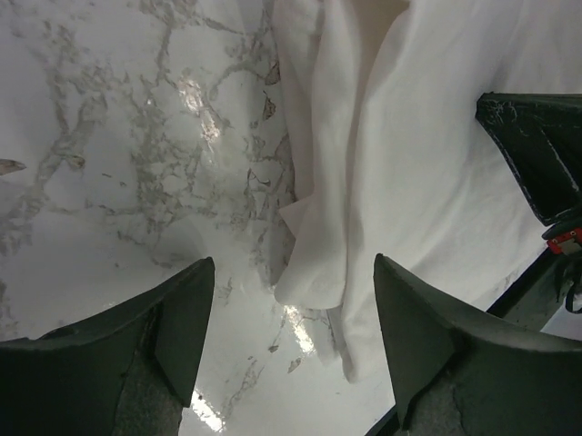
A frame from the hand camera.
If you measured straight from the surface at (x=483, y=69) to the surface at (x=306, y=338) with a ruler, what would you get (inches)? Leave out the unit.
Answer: 7.1
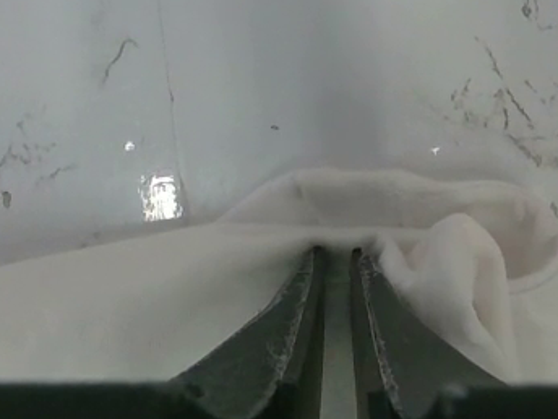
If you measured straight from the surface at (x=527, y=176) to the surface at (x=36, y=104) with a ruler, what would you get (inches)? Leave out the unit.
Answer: 4.8
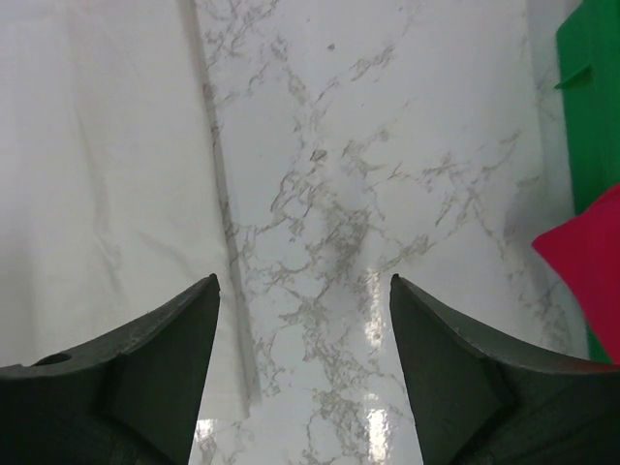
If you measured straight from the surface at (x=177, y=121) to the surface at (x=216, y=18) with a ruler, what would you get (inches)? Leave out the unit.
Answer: 3.3
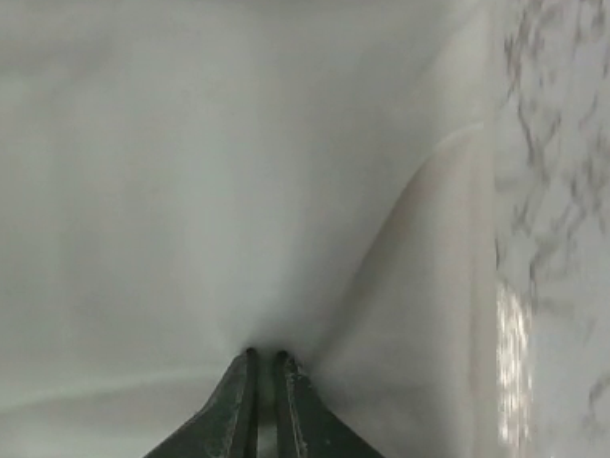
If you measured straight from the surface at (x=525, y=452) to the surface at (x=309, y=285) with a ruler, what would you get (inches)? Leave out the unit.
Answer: 2.6
